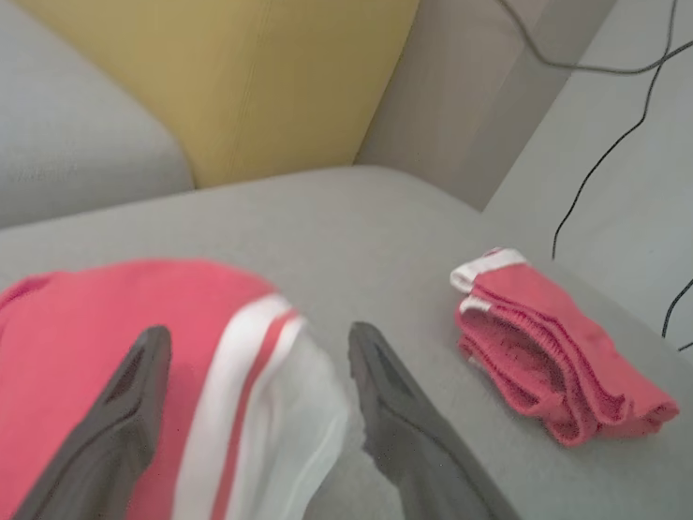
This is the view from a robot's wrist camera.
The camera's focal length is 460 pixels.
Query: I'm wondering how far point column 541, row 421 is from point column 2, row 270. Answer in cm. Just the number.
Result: 39.2
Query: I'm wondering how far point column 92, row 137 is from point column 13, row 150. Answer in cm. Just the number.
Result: 10.3
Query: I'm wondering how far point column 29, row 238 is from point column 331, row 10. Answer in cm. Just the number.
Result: 45.1
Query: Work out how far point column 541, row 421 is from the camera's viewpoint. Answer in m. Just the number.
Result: 0.343
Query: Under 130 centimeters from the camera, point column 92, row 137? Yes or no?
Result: Yes.
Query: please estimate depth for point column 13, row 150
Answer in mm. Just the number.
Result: 439
